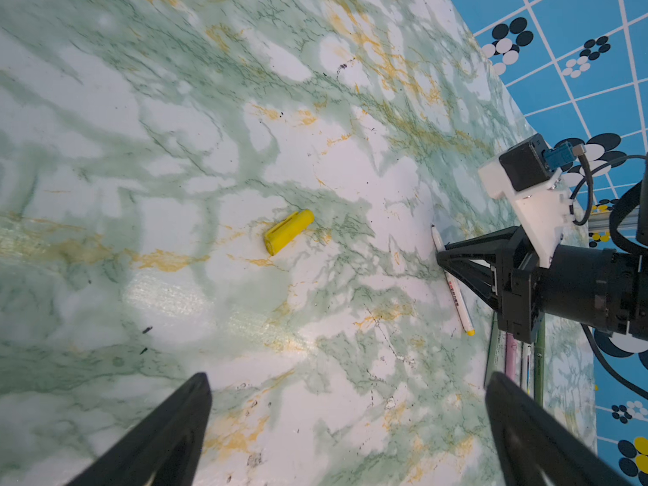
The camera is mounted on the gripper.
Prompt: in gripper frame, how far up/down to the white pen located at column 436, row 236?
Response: Down 3 in.

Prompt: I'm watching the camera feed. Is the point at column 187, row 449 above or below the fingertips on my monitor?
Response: Below.

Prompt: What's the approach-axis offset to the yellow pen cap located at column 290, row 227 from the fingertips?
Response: 5 in.

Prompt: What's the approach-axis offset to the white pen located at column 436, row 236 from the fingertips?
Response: 9 in.

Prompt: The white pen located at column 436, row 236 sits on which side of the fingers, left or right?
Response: Right.

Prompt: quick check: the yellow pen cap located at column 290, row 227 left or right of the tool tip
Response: Left.

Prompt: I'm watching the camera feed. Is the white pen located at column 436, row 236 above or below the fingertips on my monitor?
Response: Above.

